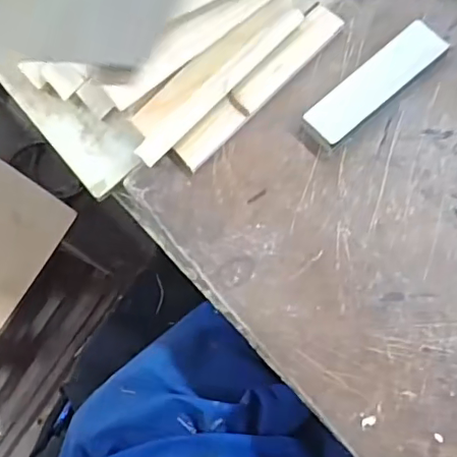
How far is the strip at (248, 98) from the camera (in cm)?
42.3
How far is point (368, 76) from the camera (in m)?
0.409
